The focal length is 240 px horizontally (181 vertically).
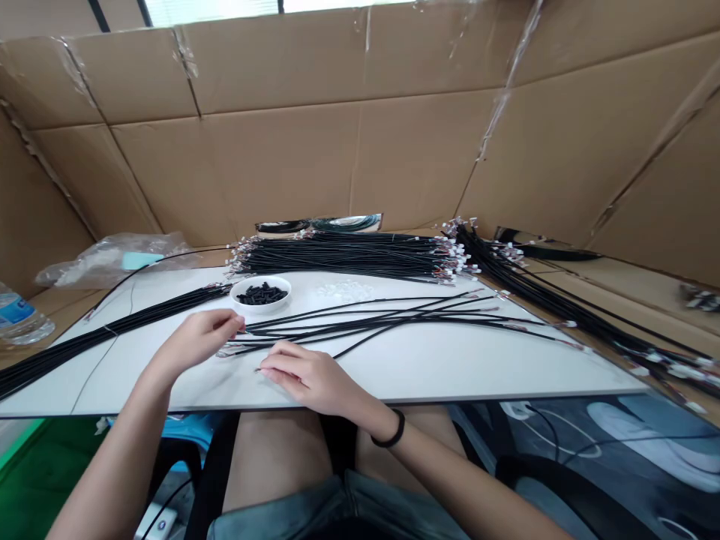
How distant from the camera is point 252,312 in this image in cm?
41.1

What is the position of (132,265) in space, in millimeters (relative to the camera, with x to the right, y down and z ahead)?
(-554, -16, 452)

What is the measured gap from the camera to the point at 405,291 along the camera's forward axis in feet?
1.717

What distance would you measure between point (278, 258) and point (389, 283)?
0.891 ft

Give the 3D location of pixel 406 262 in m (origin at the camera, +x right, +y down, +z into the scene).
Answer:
(0.096, -0.023, 0.597)

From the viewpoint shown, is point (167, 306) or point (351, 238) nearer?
point (167, 306)

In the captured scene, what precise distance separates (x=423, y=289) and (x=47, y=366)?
26.33 inches

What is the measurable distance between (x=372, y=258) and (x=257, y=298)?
0.298 metres

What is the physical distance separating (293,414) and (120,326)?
1.155 ft

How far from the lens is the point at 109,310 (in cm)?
35.9

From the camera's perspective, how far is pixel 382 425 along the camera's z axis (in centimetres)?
26.1

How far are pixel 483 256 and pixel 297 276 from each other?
418 mm

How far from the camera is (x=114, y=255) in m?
0.518

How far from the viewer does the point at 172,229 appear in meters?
0.589

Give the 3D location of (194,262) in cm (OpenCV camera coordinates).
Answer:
(-44.5, -2.9, 55.4)

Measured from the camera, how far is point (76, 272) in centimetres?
41.6

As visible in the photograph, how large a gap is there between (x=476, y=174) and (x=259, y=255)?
667mm

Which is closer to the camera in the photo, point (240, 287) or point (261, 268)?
point (240, 287)

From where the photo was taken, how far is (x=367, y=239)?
2.343 feet

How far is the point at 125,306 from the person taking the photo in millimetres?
379
